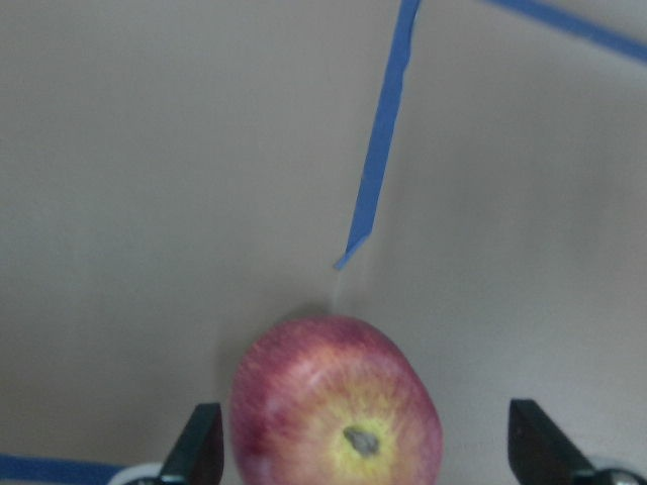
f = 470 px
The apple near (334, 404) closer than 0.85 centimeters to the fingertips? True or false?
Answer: False
